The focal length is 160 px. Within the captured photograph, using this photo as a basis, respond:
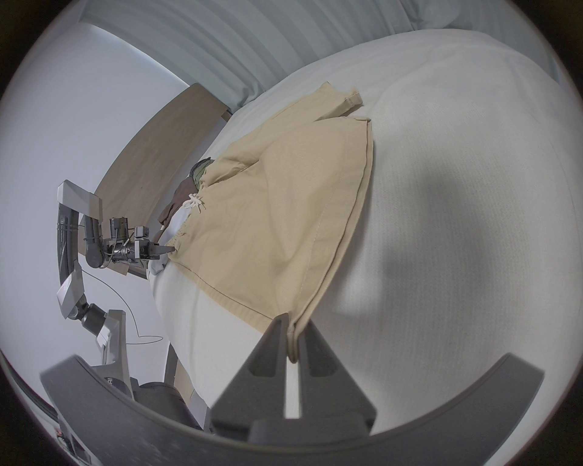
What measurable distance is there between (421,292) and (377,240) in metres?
0.05

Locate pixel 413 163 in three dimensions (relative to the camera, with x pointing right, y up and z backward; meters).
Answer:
(0.105, 0.060, -0.107)

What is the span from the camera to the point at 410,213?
0.10 m

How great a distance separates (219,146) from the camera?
26.76 inches

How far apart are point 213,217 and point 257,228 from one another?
0.14 metres

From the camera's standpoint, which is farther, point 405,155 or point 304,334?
point 405,155

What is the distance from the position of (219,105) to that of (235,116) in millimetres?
329

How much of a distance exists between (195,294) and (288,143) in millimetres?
273

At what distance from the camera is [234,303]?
6.31 inches

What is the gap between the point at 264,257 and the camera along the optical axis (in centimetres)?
15.8

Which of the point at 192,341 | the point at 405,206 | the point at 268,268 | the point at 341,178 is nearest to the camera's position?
the point at 405,206

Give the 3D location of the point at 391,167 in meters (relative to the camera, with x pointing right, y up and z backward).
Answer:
(0.089, 0.059, -0.118)

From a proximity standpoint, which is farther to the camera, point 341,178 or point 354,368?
point 341,178

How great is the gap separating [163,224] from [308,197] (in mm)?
712

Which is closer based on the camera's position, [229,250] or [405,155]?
[405,155]

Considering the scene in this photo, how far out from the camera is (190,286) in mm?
257

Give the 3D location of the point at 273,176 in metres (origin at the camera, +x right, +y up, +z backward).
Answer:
(-0.020, 0.064, -0.167)

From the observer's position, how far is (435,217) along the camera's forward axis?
0.09 m

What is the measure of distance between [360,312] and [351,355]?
31 millimetres

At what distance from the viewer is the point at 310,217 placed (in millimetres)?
128

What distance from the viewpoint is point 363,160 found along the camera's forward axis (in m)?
0.12

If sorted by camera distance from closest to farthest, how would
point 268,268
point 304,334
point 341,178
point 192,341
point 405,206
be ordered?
point 304,334 < point 405,206 < point 341,178 < point 268,268 < point 192,341

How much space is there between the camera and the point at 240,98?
0.99 metres
